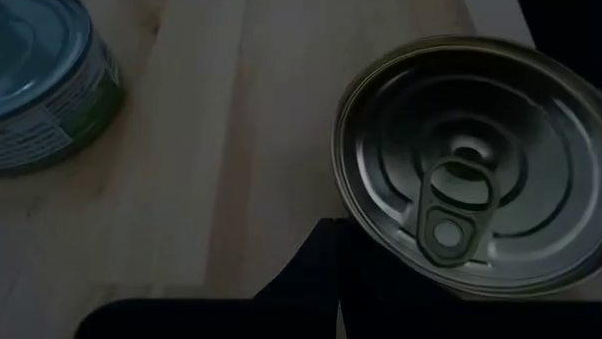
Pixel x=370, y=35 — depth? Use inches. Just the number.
7.3
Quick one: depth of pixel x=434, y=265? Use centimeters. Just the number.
9.3
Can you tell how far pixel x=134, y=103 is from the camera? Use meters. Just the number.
0.160
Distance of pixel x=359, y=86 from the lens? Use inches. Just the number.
4.3
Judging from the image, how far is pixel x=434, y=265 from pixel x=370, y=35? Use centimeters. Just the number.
14.0
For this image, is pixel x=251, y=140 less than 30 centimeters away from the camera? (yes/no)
Yes
